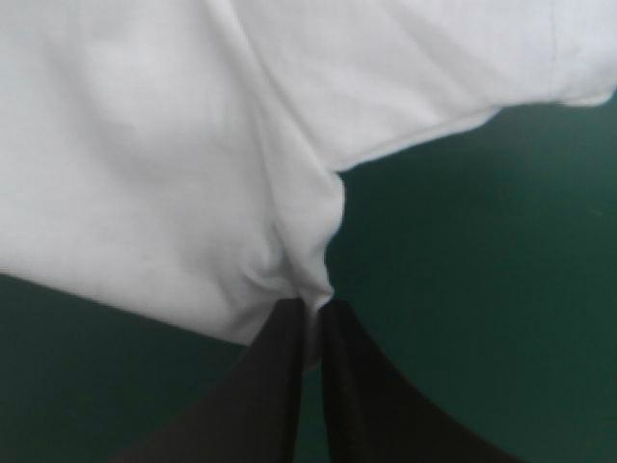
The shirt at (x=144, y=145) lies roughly 6.6 centimeters from the fingertips.
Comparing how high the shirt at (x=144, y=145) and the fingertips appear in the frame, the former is higher.
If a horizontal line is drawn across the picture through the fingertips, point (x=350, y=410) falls below it.
